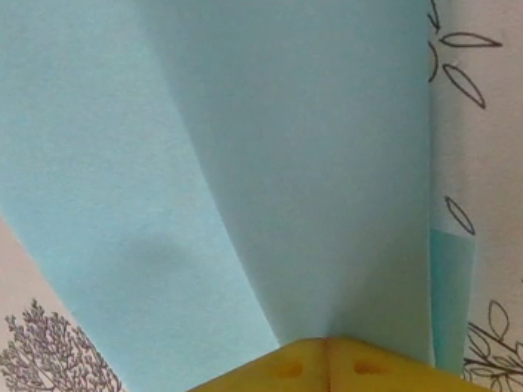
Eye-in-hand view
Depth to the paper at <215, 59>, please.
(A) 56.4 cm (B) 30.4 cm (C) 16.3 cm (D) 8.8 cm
(D)
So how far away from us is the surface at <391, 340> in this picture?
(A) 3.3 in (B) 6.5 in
(A)
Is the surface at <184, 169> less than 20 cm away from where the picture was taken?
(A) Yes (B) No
(A)
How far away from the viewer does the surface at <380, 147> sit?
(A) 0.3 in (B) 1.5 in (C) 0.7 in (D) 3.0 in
(D)
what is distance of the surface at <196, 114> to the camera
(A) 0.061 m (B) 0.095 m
(B)
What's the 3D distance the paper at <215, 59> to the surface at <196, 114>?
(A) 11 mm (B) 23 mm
(A)
